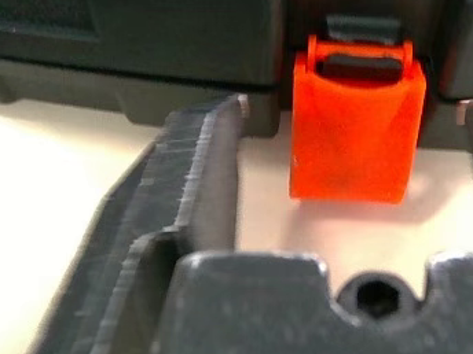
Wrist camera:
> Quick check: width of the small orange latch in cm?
I'd put it at 2.8 centimetres.
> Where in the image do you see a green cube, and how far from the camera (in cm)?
The camera can't see the green cube from here.
